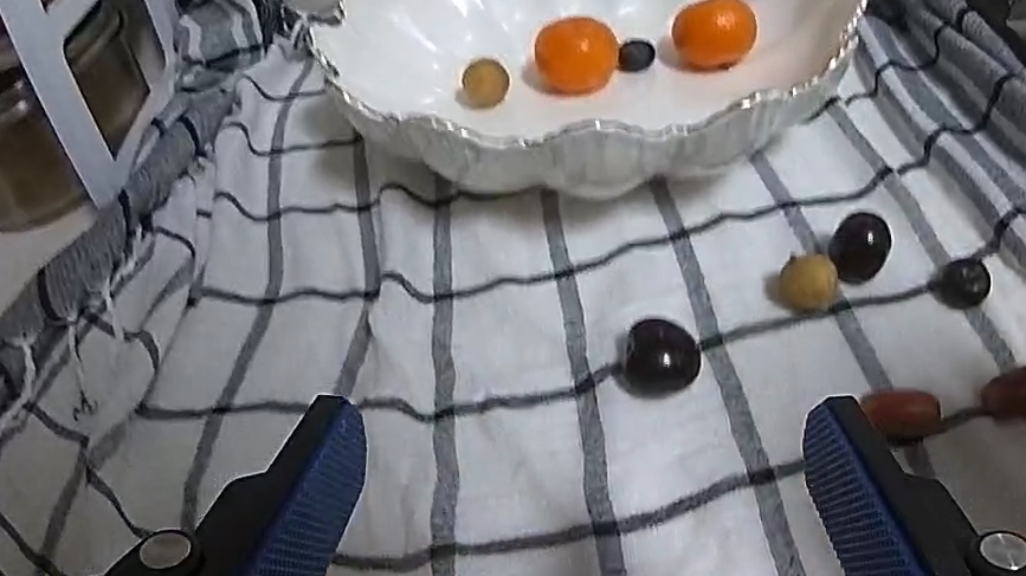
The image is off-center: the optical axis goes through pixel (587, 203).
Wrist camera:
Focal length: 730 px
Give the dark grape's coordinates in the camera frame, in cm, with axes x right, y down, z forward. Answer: (15.2, 2.8, 26.3)
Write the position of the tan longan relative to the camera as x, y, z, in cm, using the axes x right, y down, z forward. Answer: (8.5, 2.5, 26.6)
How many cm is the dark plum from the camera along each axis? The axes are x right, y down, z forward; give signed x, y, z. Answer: (2.6, 4.8, 24.3)
